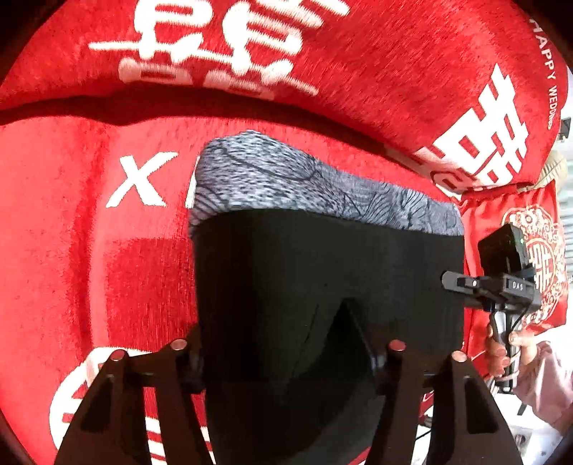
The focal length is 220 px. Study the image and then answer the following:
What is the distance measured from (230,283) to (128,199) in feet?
0.431

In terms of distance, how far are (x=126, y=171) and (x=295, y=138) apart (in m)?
0.169

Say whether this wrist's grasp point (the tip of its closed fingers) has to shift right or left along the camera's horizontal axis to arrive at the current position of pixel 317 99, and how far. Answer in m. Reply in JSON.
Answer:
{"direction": "right", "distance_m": 0.027}

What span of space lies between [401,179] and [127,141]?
0.353 meters

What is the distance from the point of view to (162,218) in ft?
0.480

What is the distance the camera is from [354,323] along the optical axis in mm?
94

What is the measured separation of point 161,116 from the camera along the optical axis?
162mm

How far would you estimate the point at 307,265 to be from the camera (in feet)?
0.331

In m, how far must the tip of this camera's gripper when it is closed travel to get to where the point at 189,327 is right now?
0.073

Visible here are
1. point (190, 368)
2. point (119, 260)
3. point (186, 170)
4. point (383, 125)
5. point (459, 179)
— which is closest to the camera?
point (190, 368)

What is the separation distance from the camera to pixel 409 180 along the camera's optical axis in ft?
1.005

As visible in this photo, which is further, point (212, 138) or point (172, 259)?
point (212, 138)

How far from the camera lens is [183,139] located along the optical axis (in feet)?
0.540

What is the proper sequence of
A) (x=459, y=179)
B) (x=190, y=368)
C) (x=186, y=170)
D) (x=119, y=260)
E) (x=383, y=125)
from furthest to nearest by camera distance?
(x=459, y=179) > (x=383, y=125) > (x=186, y=170) > (x=119, y=260) > (x=190, y=368)

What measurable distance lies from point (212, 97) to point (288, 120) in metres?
0.085

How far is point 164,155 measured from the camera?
156 millimetres

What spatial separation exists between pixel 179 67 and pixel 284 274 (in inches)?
6.47

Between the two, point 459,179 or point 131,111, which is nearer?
point 131,111

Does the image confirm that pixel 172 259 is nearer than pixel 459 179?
Yes

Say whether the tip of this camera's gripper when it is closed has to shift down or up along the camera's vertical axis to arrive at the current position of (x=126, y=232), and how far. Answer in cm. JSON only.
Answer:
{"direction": "up", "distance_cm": 4.4}

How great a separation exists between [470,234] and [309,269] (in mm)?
494

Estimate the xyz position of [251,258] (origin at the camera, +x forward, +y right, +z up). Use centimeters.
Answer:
(9.1, -1.5, -0.6)

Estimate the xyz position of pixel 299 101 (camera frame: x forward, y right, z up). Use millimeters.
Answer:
(175, 10, 132)

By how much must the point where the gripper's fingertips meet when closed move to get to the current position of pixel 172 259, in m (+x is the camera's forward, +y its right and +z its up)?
(0.012, -0.082, 0.024)

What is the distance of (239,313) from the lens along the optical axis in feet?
0.278

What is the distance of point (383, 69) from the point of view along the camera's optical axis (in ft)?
0.460

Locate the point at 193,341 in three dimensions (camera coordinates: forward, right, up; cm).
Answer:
(8.3, -4.1, -4.2)
